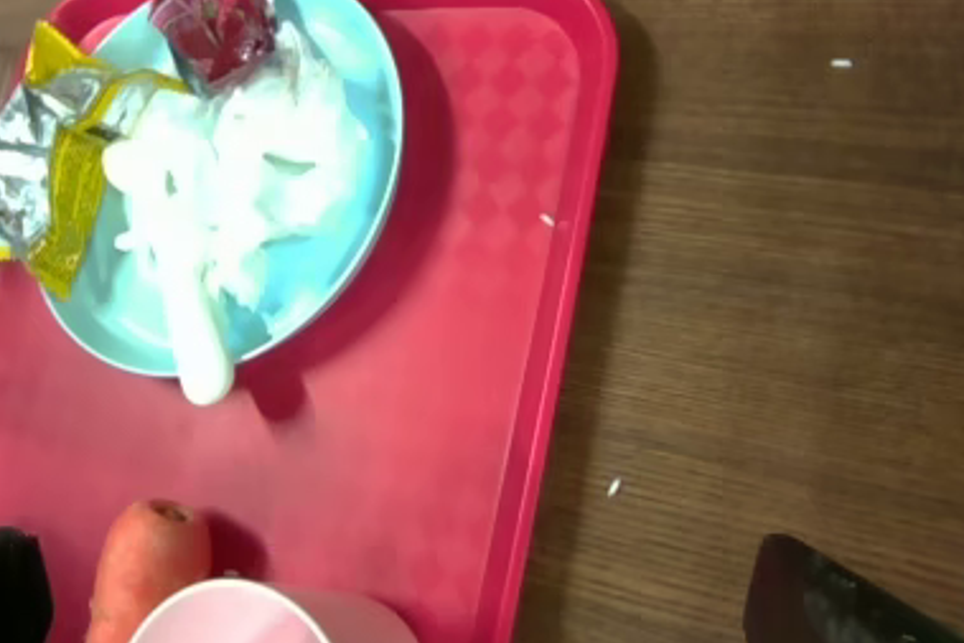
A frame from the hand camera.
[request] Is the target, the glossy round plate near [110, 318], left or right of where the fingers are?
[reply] left
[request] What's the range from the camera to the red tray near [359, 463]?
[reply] approximately 30.4 cm
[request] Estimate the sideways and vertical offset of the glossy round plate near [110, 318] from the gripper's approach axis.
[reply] 12.2 cm to the left, then 9.6 cm down
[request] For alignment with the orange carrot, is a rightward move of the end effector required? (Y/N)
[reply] N
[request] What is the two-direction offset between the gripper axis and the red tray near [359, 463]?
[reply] 1.2 cm to the left, then 12.0 cm down
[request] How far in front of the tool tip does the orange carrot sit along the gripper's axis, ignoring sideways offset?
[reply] approximately 14.8 cm
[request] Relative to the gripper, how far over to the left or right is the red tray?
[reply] 1.2 cm to the left
